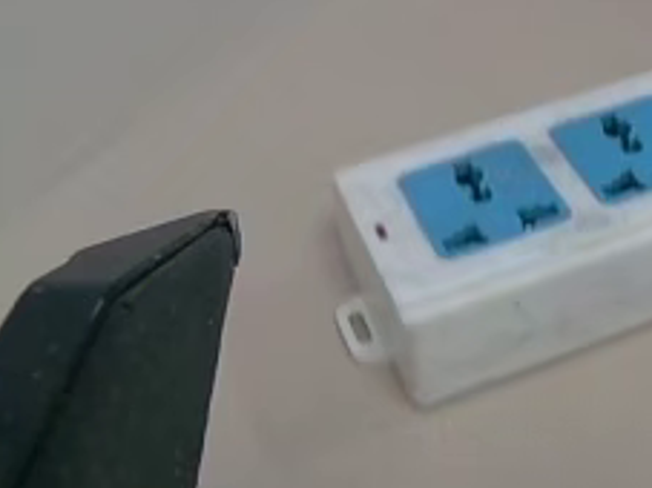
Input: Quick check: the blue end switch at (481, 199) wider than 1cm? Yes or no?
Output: yes
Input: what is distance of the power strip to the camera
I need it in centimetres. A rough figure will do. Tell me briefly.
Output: 26cm from the camera.
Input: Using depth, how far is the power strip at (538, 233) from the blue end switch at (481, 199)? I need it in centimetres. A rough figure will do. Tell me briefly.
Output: roughly 2cm
